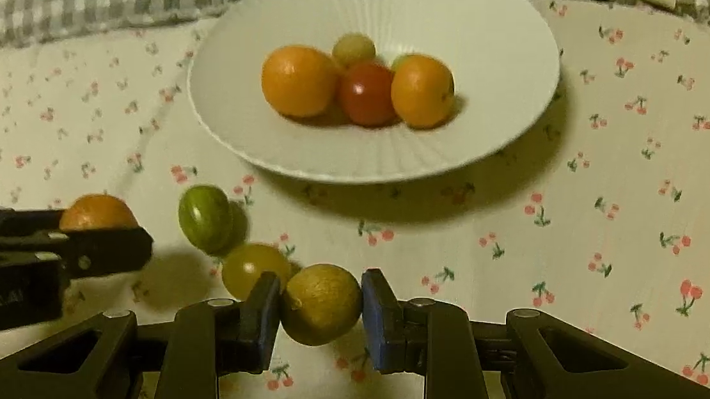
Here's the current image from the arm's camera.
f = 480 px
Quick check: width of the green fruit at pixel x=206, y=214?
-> 1 inch
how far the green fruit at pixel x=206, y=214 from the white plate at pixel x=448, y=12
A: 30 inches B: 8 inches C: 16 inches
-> B
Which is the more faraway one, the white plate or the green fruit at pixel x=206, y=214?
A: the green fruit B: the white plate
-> B
